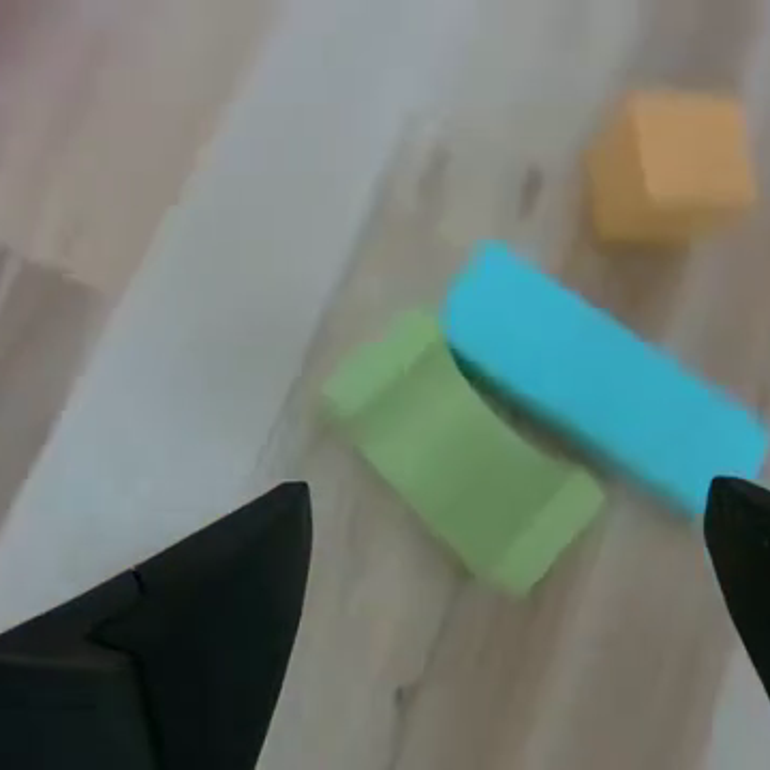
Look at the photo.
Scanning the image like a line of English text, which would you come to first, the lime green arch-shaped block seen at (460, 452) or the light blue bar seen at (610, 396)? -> the lime green arch-shaped block
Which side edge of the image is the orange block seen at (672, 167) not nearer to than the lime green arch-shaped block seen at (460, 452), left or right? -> left
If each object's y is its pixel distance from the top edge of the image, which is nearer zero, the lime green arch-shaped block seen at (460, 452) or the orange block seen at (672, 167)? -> the orange block
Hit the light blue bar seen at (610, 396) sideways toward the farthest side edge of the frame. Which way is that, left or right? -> left
